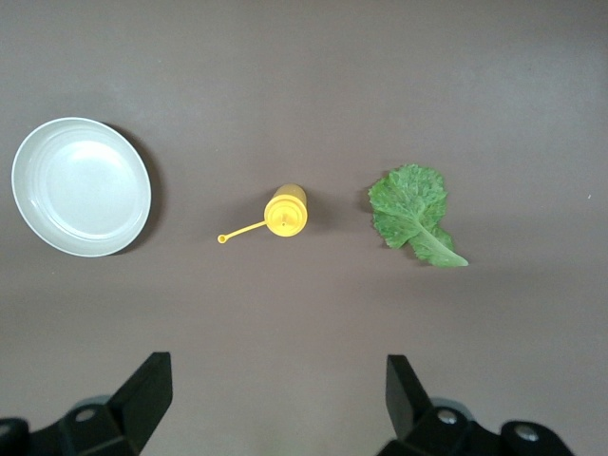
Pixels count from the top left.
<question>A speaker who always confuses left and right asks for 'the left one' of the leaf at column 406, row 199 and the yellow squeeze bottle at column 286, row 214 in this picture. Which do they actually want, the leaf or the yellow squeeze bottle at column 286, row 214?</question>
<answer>The leaf</answer>
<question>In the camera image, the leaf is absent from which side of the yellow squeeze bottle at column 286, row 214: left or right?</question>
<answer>Left</answer>
